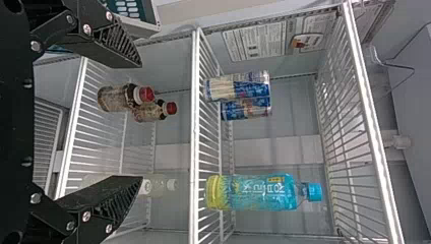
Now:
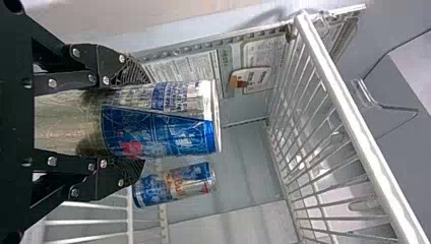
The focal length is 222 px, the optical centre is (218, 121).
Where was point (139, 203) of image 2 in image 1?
[224, 117]
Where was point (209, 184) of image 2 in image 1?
[269, 110]
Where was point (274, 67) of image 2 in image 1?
[326, 34]
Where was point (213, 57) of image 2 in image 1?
[283, 25]
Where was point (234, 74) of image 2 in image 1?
[295, 38]
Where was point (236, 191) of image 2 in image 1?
[283, 125]
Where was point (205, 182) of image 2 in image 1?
[266, 109]
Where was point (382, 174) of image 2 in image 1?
[367, 96]
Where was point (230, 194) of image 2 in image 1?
[279, 127]
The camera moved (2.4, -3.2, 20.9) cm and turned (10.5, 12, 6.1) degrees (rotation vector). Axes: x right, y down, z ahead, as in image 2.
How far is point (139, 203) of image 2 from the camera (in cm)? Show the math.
In image 1: (224, 117)
Lens distortion: small
Without the rotation = (224, 117) rotated by (-10.5, -12, -6.1) degrees = (179, 160)
Parallax in y = 160 - 203 = -43 px
Pixels from centre = 160 - 121 = 39 px
Depth = (focal length · move down - pixels from centre · move ahead) / parallax = (222 · (-3.2) - 39 · 20.9) / (-43) = (-710.4 - 815.1) / (-43) = -1525.5 / (-43) = 35.5 cm
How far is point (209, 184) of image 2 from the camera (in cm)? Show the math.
In image 1: (269, 110)
Lens distortion: small
Without the rotation = (269, 110) rotated by (-10.5, -12, -6.1) degrees = (222, 148)
Parallax in y = 148 - 184 = -36 px
Pixels from centre = 148 - 121 = 27 px
Depth = (focal length · move down - pixels from centre · move ahead) / parallax = (222 · (-3.2) - 27 · 20.9) / (-36) = (-710.4 - 564.3) / (-36) = -1274.7 / (-36) = 35.4 cm
